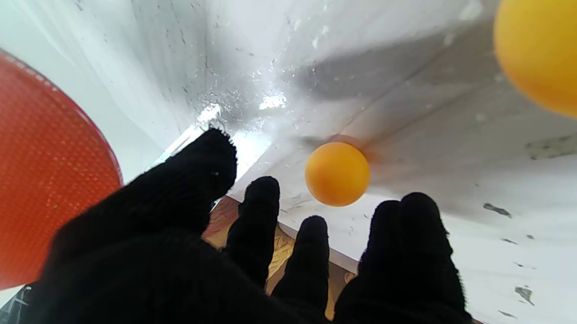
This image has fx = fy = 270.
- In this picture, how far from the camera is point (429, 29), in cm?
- roughly 9.1 cm
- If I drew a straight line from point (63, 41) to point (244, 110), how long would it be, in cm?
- roughly 47.1 cm
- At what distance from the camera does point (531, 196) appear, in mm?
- roughly 119 mm
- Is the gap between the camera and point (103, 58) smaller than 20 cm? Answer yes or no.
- no
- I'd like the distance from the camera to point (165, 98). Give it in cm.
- roughly 34.7 cm
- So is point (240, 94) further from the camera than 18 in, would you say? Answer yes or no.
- no
